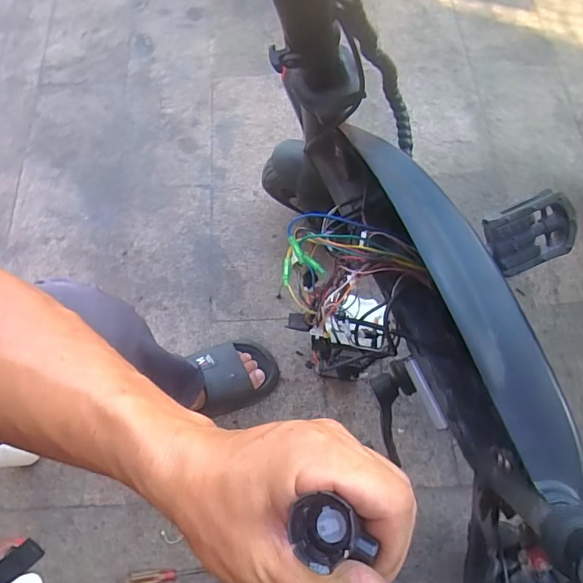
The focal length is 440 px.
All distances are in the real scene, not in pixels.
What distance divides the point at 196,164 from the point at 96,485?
0.62m

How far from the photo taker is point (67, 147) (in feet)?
3.04

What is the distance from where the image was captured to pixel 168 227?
34.21 inches

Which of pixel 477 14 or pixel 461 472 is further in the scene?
pixel 477 14

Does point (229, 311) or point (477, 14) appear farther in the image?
point (477, 14)

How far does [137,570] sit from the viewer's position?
2.133 feet

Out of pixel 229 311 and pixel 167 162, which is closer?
pixel 229 311

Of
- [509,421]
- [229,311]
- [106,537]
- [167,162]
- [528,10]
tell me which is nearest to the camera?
[509,421]

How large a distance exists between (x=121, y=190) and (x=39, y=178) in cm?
17.7

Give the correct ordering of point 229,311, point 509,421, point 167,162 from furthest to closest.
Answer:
point 167,162
point 229,311
point 509,421

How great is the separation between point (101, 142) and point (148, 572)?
79.9 cm

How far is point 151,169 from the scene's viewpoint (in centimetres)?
91.4

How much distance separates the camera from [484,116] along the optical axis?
38.09 inches

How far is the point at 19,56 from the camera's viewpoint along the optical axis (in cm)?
99.4

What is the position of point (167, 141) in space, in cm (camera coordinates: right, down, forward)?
(-26.2, -31.7, 93.9)

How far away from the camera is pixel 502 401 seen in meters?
0.33

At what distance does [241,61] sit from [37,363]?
99.6 cm

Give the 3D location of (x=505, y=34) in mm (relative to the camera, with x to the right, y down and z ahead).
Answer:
(528, -632, 1086)

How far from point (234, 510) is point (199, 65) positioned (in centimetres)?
105.1

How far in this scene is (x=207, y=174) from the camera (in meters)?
0.91

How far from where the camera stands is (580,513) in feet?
0.90

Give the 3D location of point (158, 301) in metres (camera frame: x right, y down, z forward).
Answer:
(-0.243, 0.018, 0.811)

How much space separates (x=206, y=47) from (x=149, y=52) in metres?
0.13
